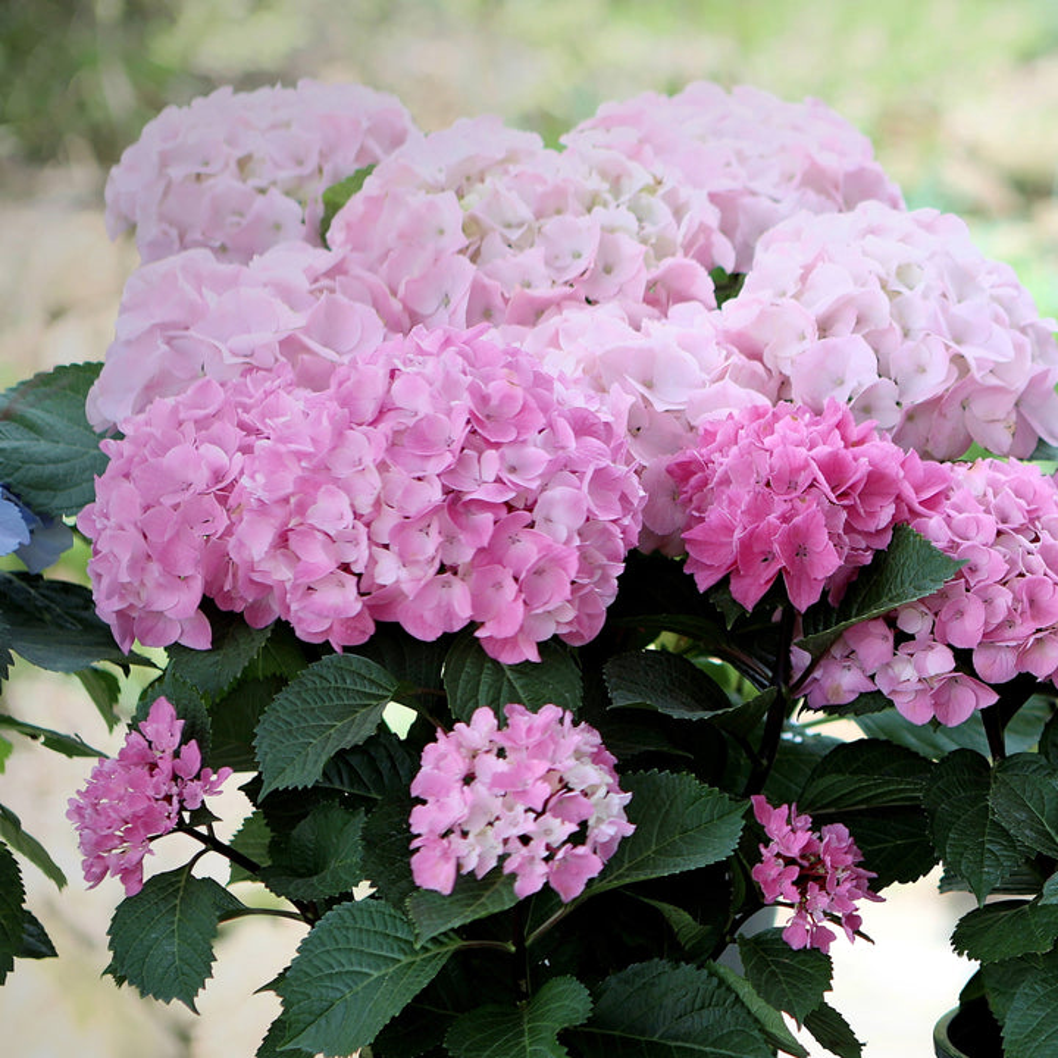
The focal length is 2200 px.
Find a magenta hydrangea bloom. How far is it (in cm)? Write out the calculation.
Pixel: (369, 504)
Endpoints: (78, 522), (638, 487)
Size in pixels = sqrt((638 - 78)^2 + (522 - 487)^2) = 561 px
Physical size: about 18.9 cm
Distance = focal length * physical size / size in pixels = 2200 * 18.9 / 561 = 74.1 cm
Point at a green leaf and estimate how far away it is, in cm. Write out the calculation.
Pixel: (669, 1017)
Endpoints: (573, 1029), (758, 1023)
Size in pixels = sqrt((758 - 573)^2 + (1029 - 1023)^2) = 185 px
Physical size: about 6.2 cm
Distance = focal length * physical size / size in pixels = 2200 * 6.2 / 185 = 73.7 cm
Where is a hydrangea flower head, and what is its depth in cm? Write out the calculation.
Pixel: (247, 165)
Endpoints: (106, 218), (406, 112)
Size in pixels = sqrt((406 - 106)^2 + (218 - 112)^2) = 318 px
Physical size: about 14.1 cm
Distance = focal length * physical size / size in pixels = 2200 * 14.1 / 318 = 97.5 cm
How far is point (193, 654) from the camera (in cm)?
78.2
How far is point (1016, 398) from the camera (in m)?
0.877
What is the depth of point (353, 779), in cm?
80.8
